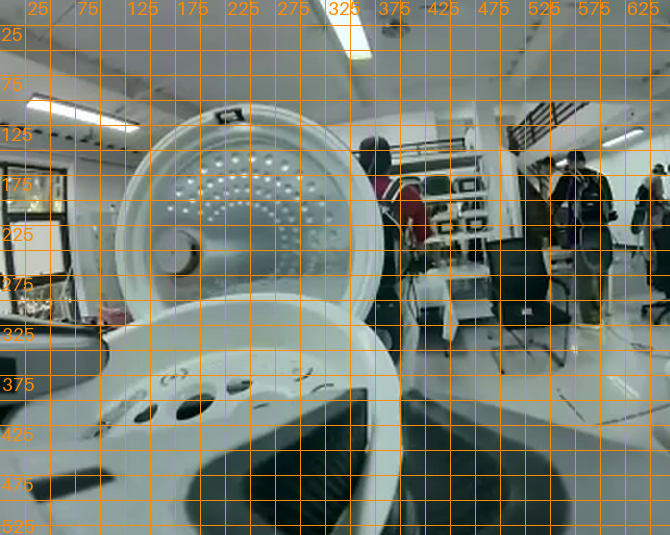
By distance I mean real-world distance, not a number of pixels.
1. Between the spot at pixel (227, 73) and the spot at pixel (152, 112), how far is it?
3.3 feet
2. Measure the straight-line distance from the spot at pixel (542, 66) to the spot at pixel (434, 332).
10.5 feet
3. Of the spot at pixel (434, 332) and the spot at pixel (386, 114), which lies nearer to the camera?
The spot at pixel (434, 332)
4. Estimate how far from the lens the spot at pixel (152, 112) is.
9.2 feet
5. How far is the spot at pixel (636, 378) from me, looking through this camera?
4.3 feet
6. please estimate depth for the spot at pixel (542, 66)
7.5 feet
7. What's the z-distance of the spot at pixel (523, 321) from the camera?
5.8 feet
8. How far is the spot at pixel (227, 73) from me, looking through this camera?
8.3 feet
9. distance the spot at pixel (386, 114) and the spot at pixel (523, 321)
9.3 feet
